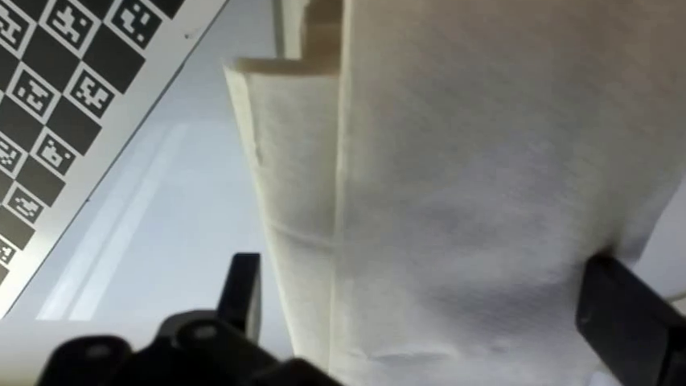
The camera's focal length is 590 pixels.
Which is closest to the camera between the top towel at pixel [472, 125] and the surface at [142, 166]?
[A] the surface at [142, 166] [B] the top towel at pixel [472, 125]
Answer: B
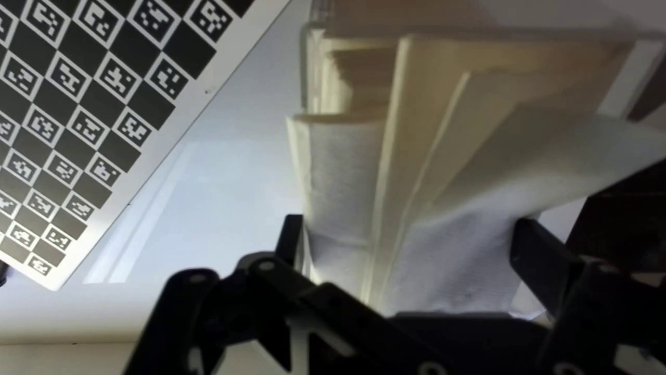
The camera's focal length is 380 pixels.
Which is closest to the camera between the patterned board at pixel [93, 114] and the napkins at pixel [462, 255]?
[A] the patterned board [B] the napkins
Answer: B
